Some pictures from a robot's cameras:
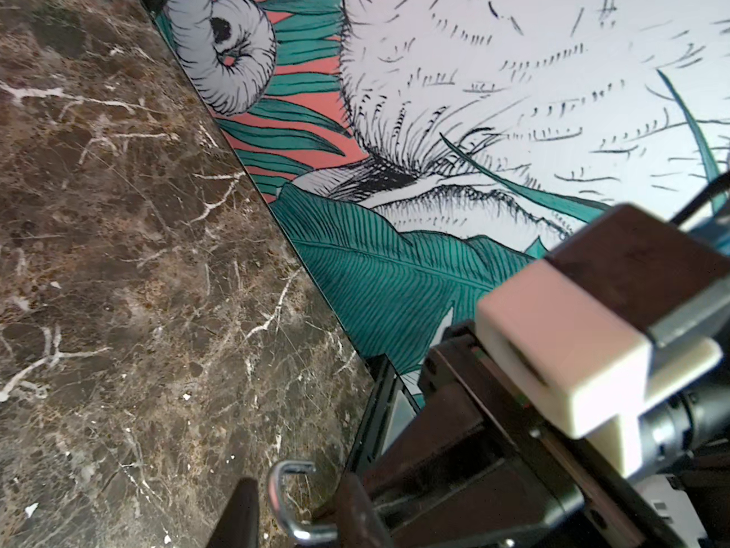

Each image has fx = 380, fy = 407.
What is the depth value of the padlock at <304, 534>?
13.0 cm
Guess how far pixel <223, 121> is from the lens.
65.7 cm
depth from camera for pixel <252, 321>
48.4 cm
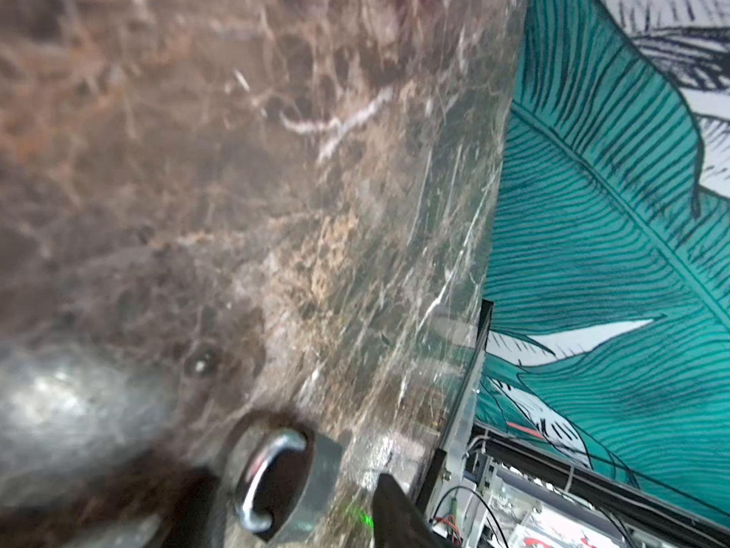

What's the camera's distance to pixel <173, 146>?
6.0 cm
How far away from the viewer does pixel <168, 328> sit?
6.7 cm
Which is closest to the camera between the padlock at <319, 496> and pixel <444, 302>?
the padlock at <319, 496>
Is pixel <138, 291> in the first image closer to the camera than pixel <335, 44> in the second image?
no
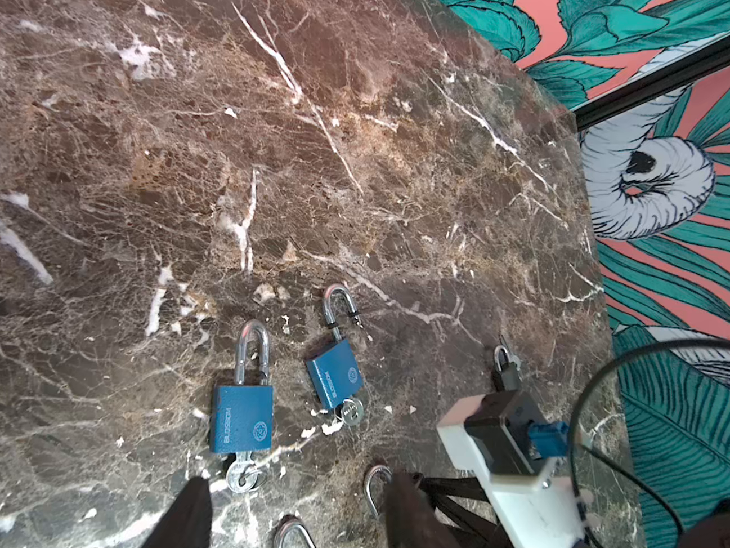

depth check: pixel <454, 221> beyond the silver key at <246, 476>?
yes
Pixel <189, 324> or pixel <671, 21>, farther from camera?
pixel <671, 21>
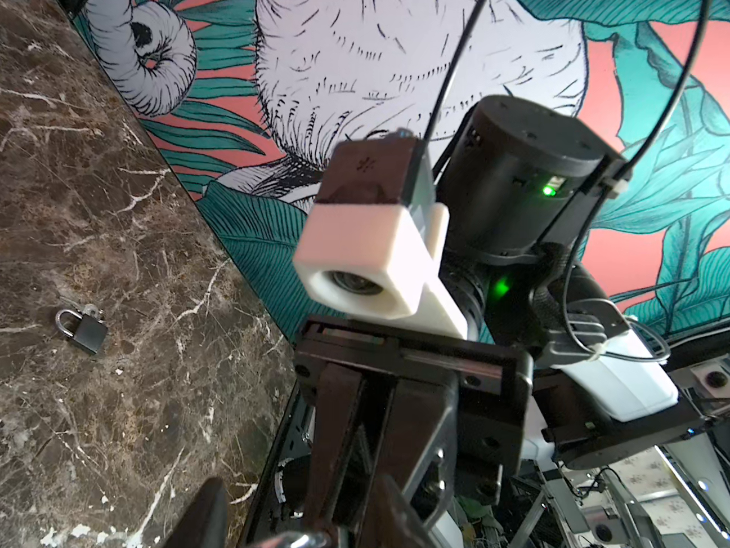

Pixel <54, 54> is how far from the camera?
46.7 cm
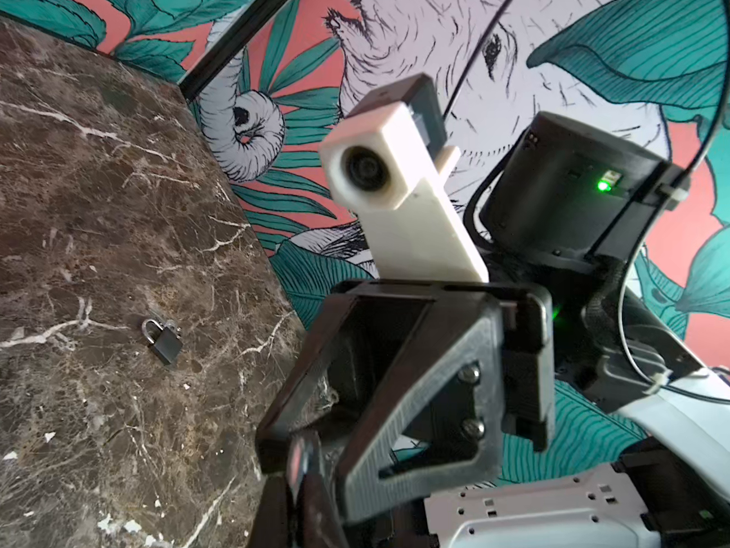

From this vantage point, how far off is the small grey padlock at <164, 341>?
38.6 cm
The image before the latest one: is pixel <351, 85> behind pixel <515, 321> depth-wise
yes
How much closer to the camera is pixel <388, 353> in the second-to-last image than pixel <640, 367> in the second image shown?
36.3 cm
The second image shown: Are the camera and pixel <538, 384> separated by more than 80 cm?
no
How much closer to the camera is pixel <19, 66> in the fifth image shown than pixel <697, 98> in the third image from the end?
33.1 cm
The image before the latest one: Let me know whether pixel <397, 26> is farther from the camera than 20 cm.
yes
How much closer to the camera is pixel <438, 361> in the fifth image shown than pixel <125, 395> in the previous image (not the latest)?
22.5 cm
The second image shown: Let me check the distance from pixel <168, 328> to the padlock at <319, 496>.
7.8 cm
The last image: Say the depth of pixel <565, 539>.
39.7 cm
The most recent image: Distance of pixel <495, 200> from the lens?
23.0 cm
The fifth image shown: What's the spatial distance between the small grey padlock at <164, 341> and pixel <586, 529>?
44.7 cm
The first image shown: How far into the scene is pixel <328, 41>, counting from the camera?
57.4 cm
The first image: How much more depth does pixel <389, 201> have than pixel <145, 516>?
35.6 cm
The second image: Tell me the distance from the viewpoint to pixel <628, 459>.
63.1 cm
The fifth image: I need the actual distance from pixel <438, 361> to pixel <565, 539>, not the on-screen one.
36.9 cm
